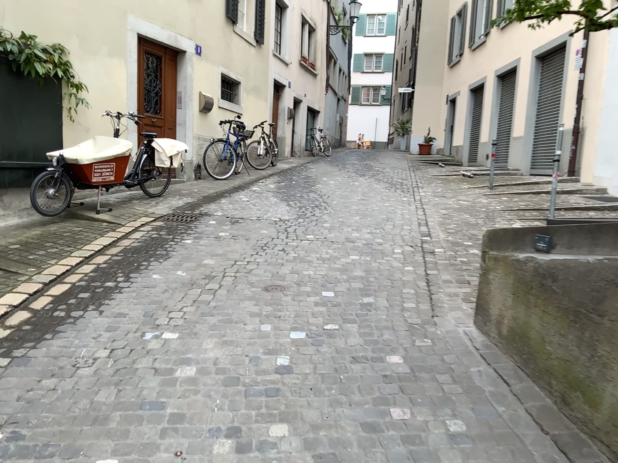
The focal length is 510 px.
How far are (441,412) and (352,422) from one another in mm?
421

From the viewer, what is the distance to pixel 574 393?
228 cm

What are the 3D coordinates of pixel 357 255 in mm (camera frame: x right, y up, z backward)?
(491, -220, -4734)

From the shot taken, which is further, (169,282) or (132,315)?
(169,282)

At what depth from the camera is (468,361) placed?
278cm

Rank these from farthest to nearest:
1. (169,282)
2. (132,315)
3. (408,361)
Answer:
(169,282) → (132,315) → (408,361)

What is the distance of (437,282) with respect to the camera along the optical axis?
4.05 m

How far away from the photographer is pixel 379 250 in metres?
4.92

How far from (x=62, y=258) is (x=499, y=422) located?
3.67 meters

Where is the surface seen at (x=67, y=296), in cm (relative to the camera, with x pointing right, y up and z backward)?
(-167, -46, -364)

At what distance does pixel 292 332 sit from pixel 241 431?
0.96 metres

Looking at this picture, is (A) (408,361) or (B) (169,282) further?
(B) (169,282)

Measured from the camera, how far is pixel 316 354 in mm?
2871

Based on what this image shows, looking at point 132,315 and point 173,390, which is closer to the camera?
point 173,390

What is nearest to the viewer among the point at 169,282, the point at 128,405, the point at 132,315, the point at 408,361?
the point at 128,405

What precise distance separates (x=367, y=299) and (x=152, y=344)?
1.50 metres

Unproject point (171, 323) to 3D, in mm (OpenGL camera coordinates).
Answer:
(-839, -579, -3256)

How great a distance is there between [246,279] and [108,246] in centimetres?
157

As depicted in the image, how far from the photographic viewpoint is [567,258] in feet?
7.81

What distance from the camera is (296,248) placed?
4.94 m

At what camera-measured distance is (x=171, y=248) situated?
4832 millimetres

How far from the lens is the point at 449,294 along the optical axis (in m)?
3.79

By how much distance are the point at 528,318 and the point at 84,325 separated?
259 centimetres
